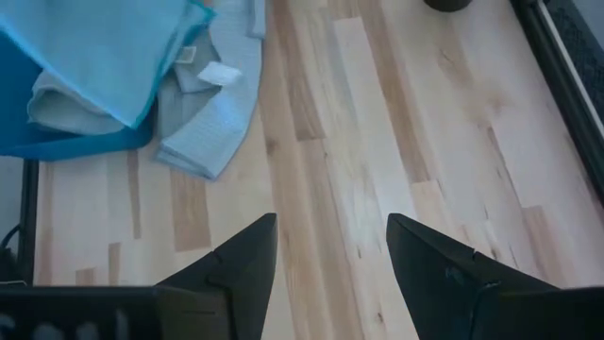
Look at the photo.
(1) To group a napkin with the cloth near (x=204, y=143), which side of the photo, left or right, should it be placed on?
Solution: left
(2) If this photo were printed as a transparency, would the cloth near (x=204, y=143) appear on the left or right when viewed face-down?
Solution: right
